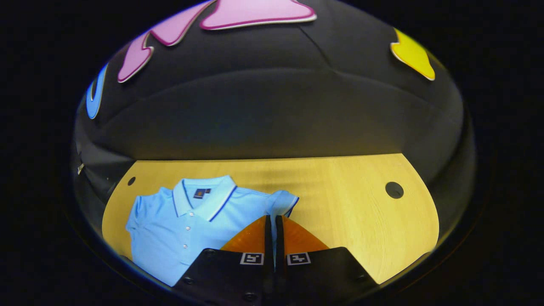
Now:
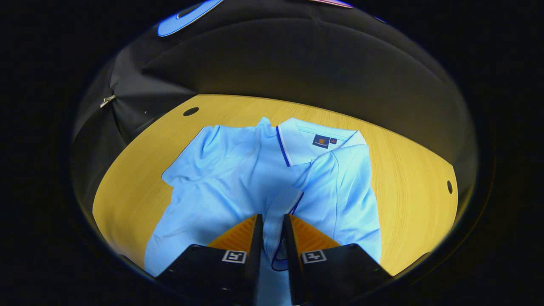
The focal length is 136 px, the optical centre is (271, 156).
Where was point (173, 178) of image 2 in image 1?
[129, 228]
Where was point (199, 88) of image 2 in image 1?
[135, 156]
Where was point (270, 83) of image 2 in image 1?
[165, 149]
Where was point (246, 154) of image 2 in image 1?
[155, 212]
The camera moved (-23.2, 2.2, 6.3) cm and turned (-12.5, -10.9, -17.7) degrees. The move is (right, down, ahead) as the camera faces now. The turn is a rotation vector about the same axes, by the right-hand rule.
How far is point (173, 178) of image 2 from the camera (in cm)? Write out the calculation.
Same point in image 1: (129, 228)
Lens distortion: too large to triangulate
Depth ≈ 18.4 cm
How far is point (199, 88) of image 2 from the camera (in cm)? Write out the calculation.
Same point in image 1: (135, 156)
Lens distortion: too large to triangulate
Depth ≈ 38.2 cm
